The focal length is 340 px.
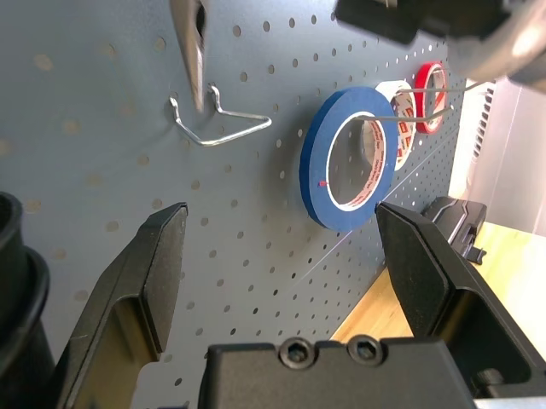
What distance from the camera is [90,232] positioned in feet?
0.531

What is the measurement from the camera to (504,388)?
0.207 feet

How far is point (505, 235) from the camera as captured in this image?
70.4cm

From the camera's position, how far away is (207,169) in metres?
0.209

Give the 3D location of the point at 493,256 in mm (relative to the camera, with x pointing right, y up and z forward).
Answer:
(427, -97, 647)

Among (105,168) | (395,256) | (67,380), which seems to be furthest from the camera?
(105,168)

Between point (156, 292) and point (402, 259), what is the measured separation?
7.6 centimetres

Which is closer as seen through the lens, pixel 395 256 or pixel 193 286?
pixel 395 256

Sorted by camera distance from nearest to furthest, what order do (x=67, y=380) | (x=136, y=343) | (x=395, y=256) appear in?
(x=67, y=380) < (x=136, y=343) < (x=395, y=256)

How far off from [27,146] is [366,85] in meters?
0.304

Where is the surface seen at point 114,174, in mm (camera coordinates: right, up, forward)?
(-78, 16, 165)

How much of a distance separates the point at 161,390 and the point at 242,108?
0.194 meters

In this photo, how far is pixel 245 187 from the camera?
0.240m

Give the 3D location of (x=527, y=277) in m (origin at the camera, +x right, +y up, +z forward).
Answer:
(0.451, -0.125, 0.591)

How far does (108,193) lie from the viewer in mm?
165

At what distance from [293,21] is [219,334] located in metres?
0.236

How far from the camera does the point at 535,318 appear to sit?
51.2 cm

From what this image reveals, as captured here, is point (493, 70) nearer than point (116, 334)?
No

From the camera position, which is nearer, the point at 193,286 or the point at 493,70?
the point at 493,70

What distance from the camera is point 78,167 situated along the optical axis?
151mm

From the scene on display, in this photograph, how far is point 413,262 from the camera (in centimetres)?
10.2

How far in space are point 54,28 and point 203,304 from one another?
17.7cm

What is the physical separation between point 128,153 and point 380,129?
266 millimetres
